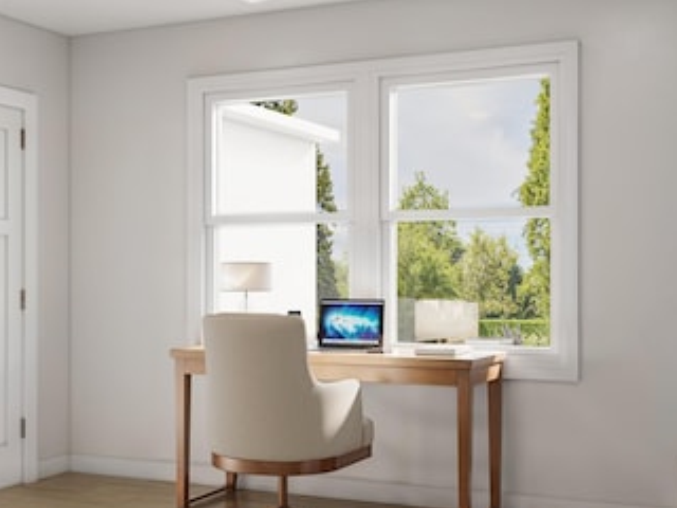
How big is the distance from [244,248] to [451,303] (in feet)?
4.52

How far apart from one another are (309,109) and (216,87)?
537 millimetres

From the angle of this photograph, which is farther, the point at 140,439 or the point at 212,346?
the point at 140,439

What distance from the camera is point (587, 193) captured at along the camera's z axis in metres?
4.96

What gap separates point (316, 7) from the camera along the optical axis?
554 centimetres

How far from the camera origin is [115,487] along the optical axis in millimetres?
5689

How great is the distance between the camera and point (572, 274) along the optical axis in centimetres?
496

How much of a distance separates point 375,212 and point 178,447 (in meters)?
1.52

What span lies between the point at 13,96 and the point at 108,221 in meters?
0.87

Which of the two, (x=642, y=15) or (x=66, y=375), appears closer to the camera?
(x=642, y=15)

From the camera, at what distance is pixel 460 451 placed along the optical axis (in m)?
4.62

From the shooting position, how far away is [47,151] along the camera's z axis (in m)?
6.02

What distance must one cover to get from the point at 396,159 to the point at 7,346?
2329 millimetres

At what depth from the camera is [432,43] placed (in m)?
5.28

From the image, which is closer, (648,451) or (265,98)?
(648,451)

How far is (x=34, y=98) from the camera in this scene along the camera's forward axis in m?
5.90

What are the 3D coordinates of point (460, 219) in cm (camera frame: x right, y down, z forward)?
(60, -17, 523)

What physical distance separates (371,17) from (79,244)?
2.16 meters

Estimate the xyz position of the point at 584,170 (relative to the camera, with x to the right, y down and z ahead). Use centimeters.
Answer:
(115, -39, 496)

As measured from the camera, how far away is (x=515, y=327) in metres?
5.16

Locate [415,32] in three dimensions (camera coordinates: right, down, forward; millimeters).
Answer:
(384, -1101, 5316)
